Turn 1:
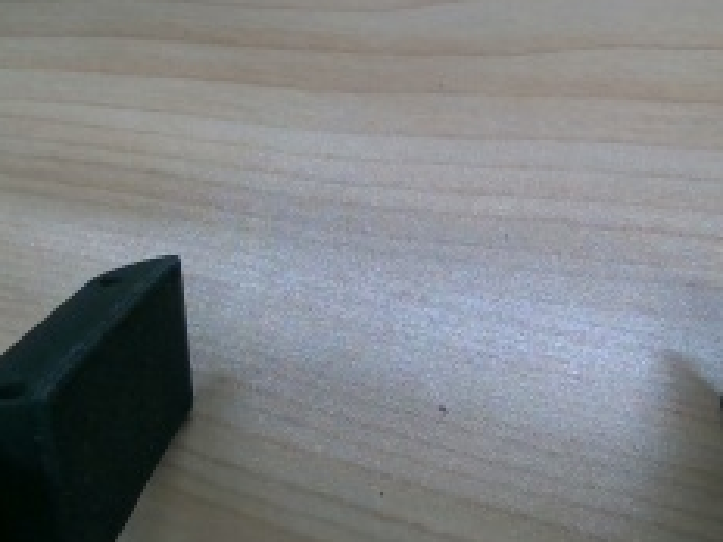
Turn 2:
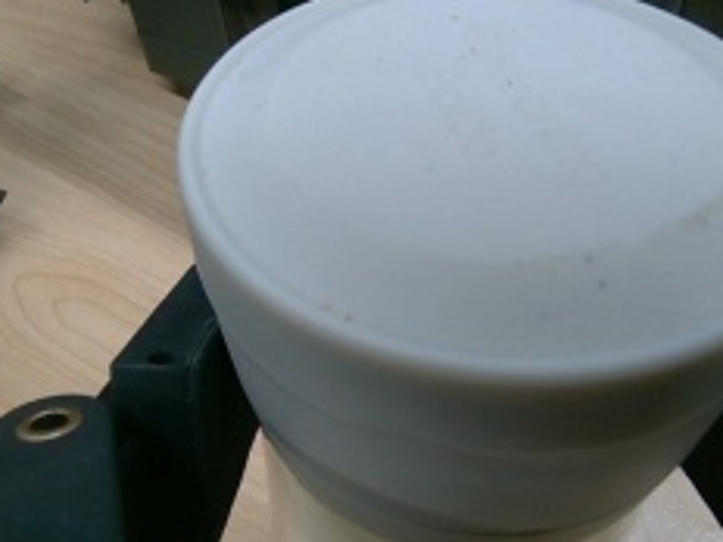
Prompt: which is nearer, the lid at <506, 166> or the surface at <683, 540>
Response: the lid at <506, 166>

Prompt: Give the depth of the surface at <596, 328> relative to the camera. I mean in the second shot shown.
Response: 2.0 in

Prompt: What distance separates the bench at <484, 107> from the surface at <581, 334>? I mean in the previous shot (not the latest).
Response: 2.2 in

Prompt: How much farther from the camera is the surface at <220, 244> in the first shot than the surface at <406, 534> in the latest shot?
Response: 3.0 in

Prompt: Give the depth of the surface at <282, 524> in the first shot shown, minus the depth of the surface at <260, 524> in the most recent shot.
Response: -1.3 in

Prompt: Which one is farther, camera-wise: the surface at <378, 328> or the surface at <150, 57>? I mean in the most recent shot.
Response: the surface at <150, 57>

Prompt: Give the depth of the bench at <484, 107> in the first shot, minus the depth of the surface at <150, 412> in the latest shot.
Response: 3.1 in

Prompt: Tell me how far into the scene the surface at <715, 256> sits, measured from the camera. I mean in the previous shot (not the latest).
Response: 5.1 in

